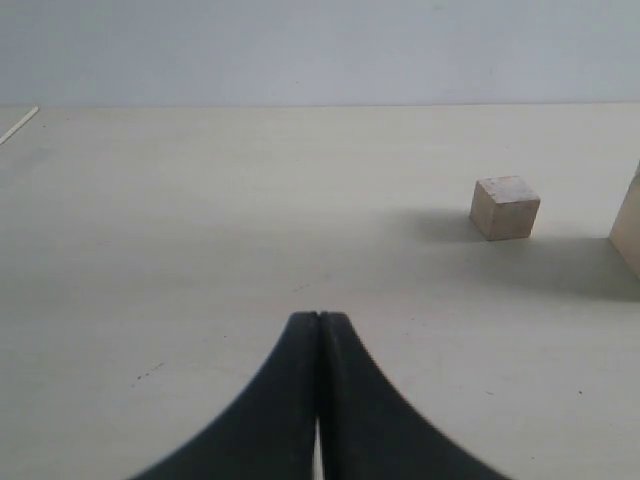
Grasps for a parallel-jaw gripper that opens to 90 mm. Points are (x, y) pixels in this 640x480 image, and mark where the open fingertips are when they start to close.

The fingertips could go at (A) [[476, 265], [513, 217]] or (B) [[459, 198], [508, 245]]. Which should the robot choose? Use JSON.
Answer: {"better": "B", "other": "finger_hits_object"}

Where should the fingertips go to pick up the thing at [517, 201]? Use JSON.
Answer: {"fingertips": [[450, 209], [551, 222]]}

